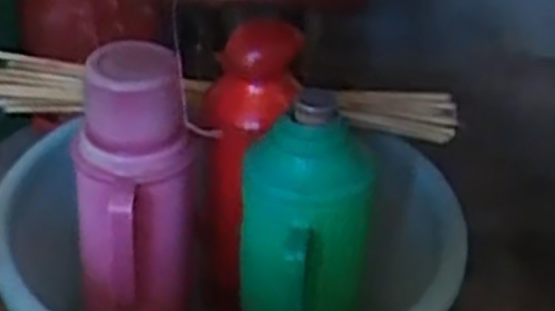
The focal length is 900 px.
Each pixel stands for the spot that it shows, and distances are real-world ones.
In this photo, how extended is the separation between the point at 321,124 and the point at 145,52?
17.1 centimetres

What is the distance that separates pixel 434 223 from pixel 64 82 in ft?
1.40

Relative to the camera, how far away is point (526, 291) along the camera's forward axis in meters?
1.04

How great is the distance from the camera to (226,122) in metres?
0.86

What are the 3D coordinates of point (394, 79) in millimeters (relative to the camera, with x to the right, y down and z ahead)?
(189, -123, 1461)

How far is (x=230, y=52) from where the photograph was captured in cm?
83.6

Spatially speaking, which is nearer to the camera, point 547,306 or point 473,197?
point 547,306

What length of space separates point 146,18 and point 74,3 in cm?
10.2

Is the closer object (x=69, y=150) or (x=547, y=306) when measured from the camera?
(x=69, y=150)

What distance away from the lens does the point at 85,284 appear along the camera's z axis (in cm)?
90.5

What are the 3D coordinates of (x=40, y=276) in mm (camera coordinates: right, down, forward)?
(-232, 118, 866)

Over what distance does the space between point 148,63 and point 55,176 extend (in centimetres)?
16.3

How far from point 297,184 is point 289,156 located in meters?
0.03

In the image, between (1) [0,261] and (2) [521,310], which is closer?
(1) [0,261]

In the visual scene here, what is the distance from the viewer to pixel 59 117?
101.4 centimetres

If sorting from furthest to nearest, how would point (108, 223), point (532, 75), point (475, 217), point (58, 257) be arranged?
point (532, 75)
point (475, 217)
point (58, 257)
point (108, 223)

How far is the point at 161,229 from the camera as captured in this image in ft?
2.75

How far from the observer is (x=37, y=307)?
2.498 feet

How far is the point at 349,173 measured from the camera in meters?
0.75

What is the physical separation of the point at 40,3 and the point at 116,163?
53.2cm

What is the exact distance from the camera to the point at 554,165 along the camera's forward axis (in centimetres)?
117.9

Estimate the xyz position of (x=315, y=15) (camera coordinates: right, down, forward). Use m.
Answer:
(0.048, -0.181, 1.164)

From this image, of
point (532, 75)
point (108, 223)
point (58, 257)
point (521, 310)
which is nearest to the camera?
point (108, 223)
